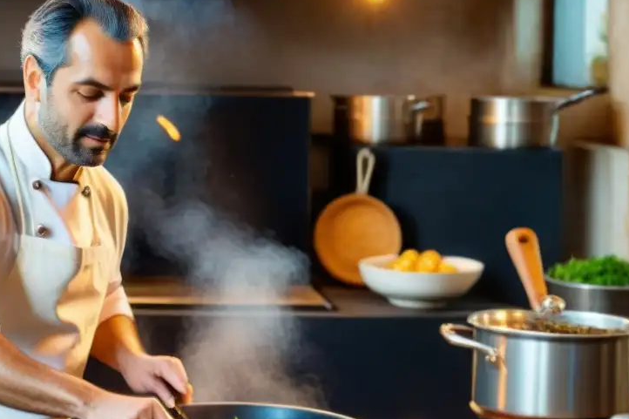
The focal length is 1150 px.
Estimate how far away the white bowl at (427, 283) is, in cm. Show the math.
Edge pixels: (358, 269), (484, 269)
True span across the line of sight ≈ 37.6 cm
Apparent span = 484 - 358 = 126 px
Depth = focal length * true span / apparent span = 1150 * 37.6 / 126 = 343.2 cm
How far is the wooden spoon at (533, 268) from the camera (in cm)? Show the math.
Edge pixels: (515, 228), (552, 314)
True span across the line of sight ≈ 20.2 cm
Apparent span = sqrt((552 - 515)^2 + (314 - 228)^2) = 94 px
Depth = focal length * true span / apparent span = 1150 * 20.2 / 94 = 247.1 cm
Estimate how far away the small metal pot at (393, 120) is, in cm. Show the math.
Edge pixels: (333, 120), (441, 120)
True span across the line of sight ≈ 35.3 cm
Apparent span = 441 - 333 = 108 px
Depth = focal length * true span / apparent span = 1150 * 35.3 / 108 = 375.9 cm
